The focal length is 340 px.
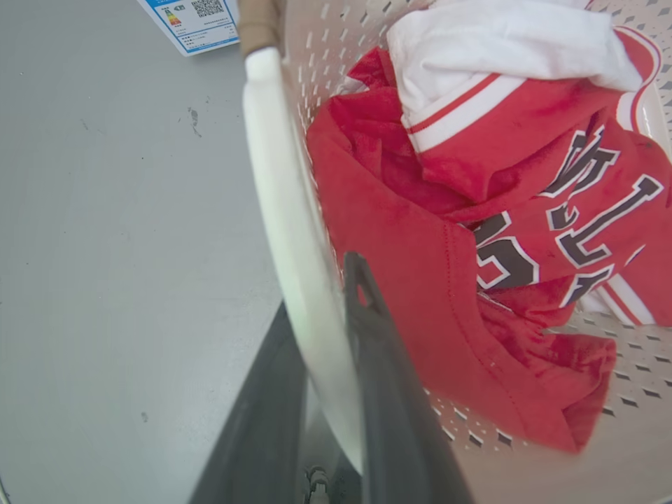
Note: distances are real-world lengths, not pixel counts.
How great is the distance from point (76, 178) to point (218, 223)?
0.479 feet

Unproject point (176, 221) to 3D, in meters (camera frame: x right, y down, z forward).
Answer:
(-0.155, -0.030, 0.336)

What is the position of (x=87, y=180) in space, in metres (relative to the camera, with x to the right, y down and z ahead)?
(-0.242, -0.070, 0.332)

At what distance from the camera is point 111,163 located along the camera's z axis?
0.332 metres

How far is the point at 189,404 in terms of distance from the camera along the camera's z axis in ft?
1.171

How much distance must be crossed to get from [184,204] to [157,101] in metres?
0.101

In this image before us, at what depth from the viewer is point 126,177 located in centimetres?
33.3

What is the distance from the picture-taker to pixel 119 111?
327mm

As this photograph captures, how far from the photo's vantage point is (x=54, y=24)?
1.096ft

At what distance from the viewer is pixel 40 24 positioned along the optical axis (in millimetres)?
338

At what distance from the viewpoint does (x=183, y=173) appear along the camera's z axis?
1.082 ft

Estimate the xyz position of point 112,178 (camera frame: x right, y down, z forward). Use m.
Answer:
(-0.218, -0.072, 0.333)

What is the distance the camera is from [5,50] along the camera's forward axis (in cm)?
34.5

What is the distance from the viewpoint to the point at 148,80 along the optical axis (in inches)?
12.66
